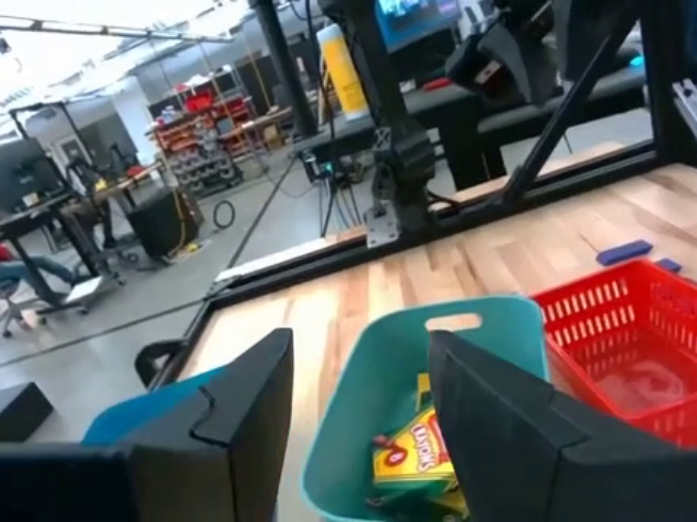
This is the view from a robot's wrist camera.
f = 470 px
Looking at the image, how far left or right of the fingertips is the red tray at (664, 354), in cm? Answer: 25 cm to the right
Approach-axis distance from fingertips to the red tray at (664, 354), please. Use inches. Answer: 8 in
